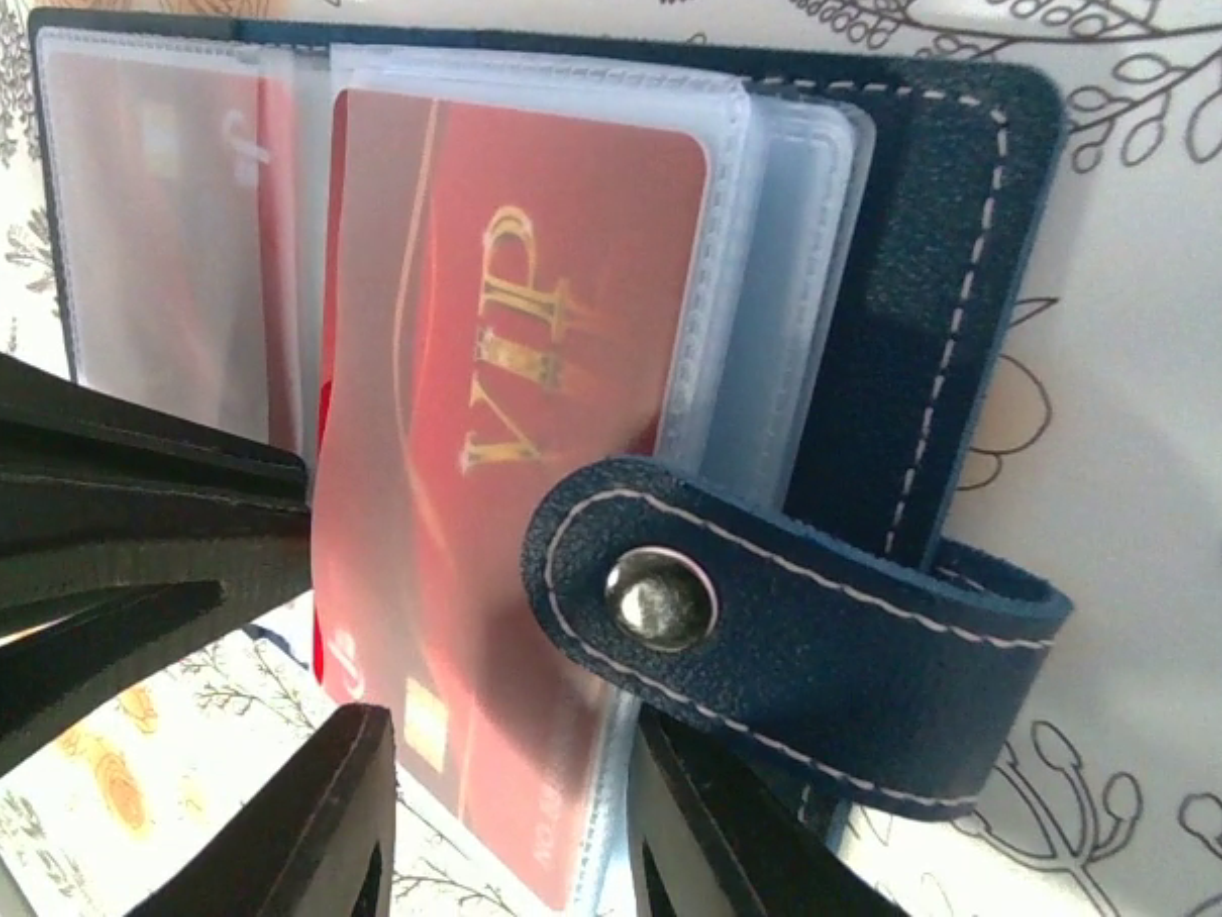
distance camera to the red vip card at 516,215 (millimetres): 85
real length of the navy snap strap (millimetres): 42
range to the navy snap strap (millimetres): 68
